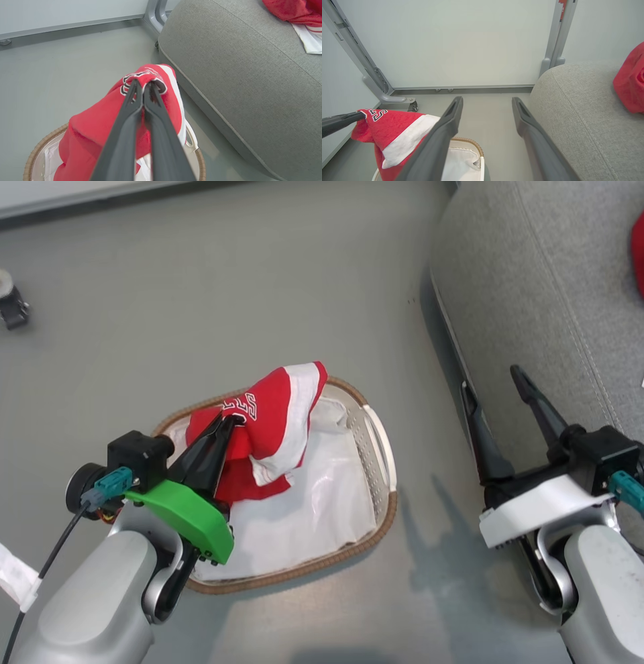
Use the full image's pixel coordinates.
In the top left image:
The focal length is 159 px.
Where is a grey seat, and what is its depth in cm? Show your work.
Position in the image: (242, 69)
Endpoints: (222, 134), (301, 43)
Apparent size = √((301 − 222)² + (134 − 43)²) = 121 px
Real size ≈ 29.9 cm
Depth = focal length × real size / apparent size = 159 × 29.9 / 121 = 39.3 cm
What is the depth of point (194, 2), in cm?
42.7
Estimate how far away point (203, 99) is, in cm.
47.4
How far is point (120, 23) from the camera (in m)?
0.782
